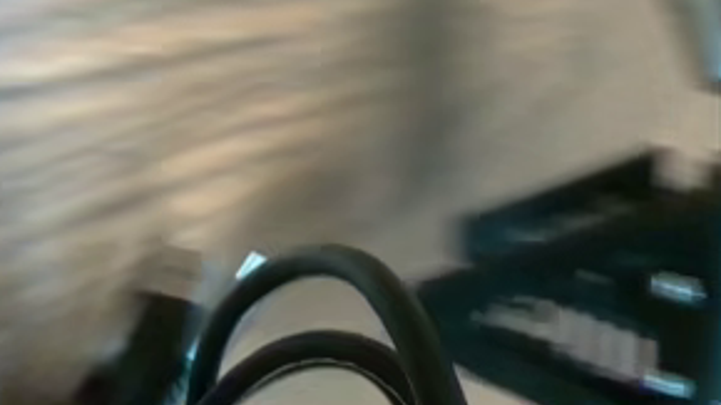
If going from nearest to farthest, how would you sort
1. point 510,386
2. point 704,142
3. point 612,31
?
point 510,386
point 612,31
point 704,142

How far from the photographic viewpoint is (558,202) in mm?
265

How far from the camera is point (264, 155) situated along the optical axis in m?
0.234

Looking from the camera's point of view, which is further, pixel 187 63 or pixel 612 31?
pixel 612 31

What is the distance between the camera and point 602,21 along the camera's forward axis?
0.401 meters

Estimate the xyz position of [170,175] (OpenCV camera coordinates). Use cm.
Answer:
(-4.6, -0.7, 21.0)

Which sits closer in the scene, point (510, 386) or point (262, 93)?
point (510, 386)

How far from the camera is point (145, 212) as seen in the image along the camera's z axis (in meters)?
0.205

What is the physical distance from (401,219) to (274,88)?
8.0 cm

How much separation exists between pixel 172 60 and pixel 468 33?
136 millimetres

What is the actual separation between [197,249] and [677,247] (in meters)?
0.123

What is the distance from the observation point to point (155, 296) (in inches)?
8.36

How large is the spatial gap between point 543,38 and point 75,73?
0.740 feet

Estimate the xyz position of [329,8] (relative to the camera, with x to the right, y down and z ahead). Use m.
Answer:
(-0.008, -0.058, 0.245)

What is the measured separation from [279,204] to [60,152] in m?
0.070

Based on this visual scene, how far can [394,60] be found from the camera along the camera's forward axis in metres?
0.273

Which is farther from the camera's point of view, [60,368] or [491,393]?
[491,393]

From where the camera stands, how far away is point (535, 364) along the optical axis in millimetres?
180

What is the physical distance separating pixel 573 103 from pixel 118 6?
254 mm

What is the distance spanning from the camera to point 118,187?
0.653ft

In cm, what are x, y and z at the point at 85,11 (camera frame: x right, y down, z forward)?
(-5.8, -4.1, 18.5)

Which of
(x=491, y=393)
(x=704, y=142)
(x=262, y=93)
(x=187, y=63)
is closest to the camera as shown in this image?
(x=187, y=63)

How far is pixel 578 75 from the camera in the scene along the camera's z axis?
39.0cm
